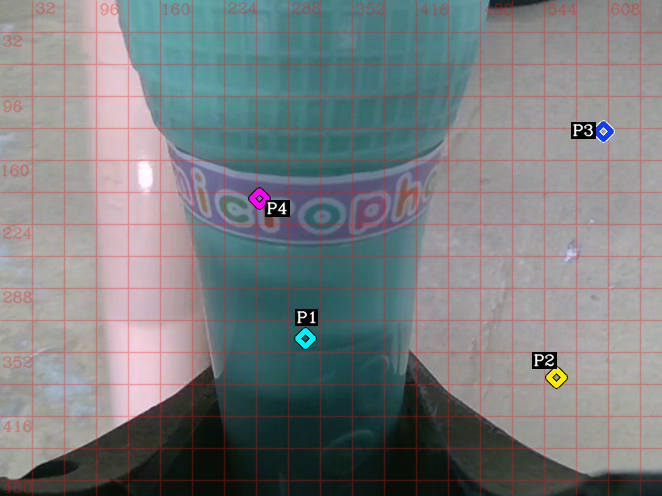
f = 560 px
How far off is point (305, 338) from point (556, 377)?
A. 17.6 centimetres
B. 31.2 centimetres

A.

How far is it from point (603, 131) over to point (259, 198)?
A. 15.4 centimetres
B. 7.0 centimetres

A.

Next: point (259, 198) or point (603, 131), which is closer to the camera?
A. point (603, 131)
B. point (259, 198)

B.

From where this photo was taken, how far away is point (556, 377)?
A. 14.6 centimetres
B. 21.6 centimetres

B.

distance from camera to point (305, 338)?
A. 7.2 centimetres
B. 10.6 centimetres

A.

